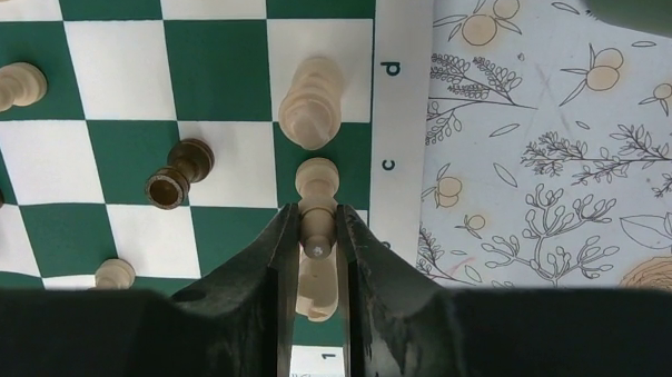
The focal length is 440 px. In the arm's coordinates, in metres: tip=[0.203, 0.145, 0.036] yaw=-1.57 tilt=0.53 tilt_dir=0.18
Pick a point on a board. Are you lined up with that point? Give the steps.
Board: pixel (403, 12)
Going straight down, the gripper lands at: (315, 218)
Gap right in the picture ≈ 0.028 m
Gap up in the picture ≈ 0.066 m
Picture right, in the arm's axes = (cos(yaw), sin(yaw)) = (cos(-1.57), sin(-1.57)) = (0.001, -1.000)
Picture up, in the arm's axes = (-sin(yaw), cos(yaw)) = (1.000, 0.001)
Move = gap right × picture right + gap up × picture up = 0.028 × (0.001, -1.000) + 0.066 × (1.000, 0.001) = (0.066, -0.028) m
Target = tip + move = (0.203, 0.145) + (0.066, -0.028) = (0.269, 0.117) m
Distance to move = √(0.066² + (-0.028)²) = 0.072 m
Lined up (within 0.02 m)? 0.072 ≥ 0.02, so no
